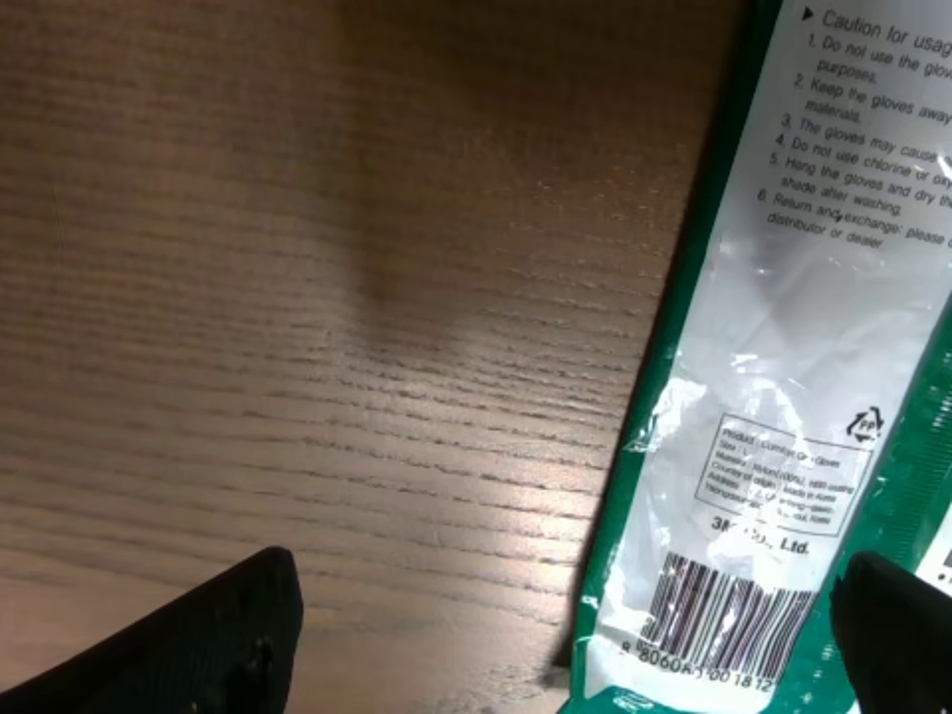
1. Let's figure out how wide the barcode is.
roughly 0.036 m
